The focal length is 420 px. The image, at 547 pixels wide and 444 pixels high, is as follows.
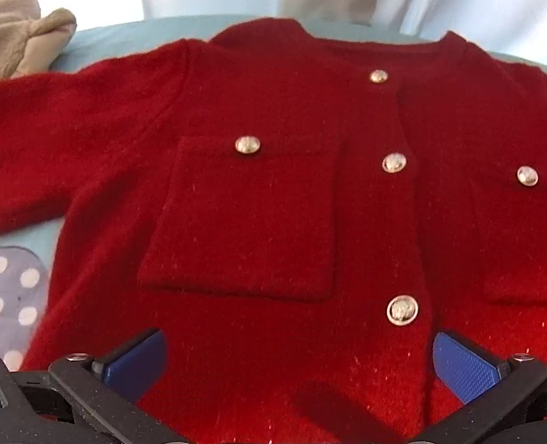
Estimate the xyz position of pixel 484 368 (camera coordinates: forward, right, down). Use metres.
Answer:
(0.095, 0.055, 0.038)

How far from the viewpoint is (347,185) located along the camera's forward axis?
11.22 inches

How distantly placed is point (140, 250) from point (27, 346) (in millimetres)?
102

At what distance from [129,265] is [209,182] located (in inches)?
3.16

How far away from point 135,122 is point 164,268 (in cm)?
14.7

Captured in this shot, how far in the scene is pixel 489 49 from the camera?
17.01 inches

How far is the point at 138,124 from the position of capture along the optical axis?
32.6 cm

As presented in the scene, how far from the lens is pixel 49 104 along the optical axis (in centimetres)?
34.0

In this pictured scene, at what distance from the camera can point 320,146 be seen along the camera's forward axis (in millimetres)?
308

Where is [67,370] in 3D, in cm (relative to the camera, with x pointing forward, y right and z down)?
(8.6, -5.0, 3.5)

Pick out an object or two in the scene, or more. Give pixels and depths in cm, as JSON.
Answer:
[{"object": "small red cardigan", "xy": [275, 176], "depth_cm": 29.0}]

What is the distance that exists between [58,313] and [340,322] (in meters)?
0.166

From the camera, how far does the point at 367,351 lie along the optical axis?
8.43 inches

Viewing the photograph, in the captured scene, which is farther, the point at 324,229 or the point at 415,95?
the point at 415,95

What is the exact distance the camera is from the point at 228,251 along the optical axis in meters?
0.254

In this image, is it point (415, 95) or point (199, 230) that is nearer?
point (199, 230)

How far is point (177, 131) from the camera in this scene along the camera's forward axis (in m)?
0.321

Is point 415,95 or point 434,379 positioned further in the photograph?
point 415,95
